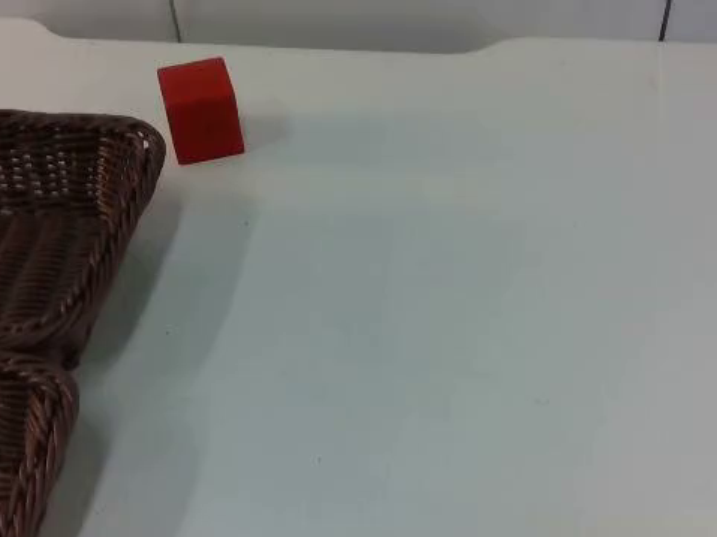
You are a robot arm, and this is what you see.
Q1. Width across the red cube, please. I need it in cm. Round it.
A1. 5 cm

Q2. What is the true length of the red cube, not its size in pixels? I need it in cm. Round it.
A2. 7 cm

Q3. How much distance separates the camera from the red cube? I need it in cm. Round it.
A3. 63 cm

